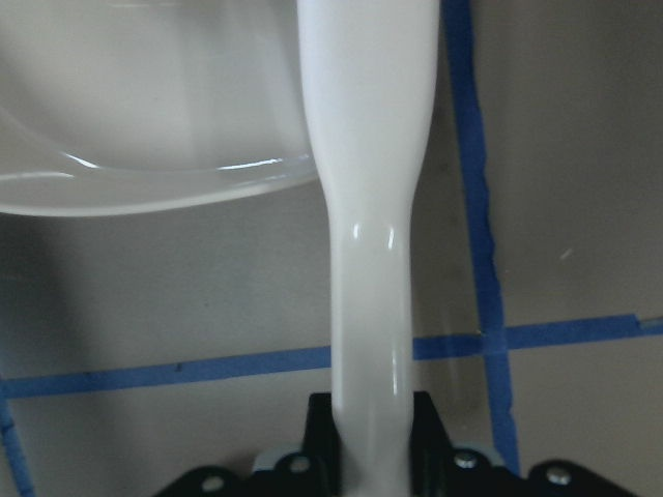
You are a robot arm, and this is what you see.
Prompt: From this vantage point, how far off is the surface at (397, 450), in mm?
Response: 128 millimetres.

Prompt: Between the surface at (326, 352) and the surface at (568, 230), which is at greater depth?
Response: The surface at (326, 352).

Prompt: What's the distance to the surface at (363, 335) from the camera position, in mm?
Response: 130 millimetres.

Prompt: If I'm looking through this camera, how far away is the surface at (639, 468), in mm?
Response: 206 millimetres.

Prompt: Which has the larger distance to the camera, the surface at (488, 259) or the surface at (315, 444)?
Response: The surface at (488, 259).

